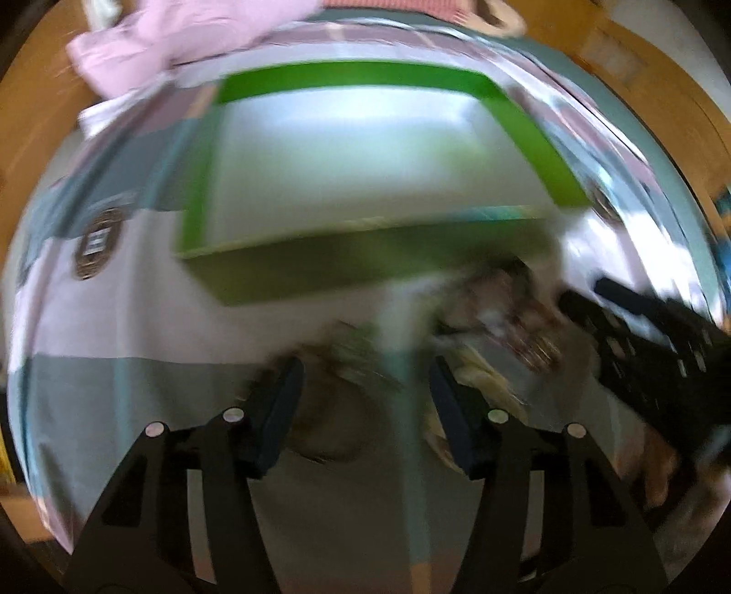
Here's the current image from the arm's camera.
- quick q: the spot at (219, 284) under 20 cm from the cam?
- Yes
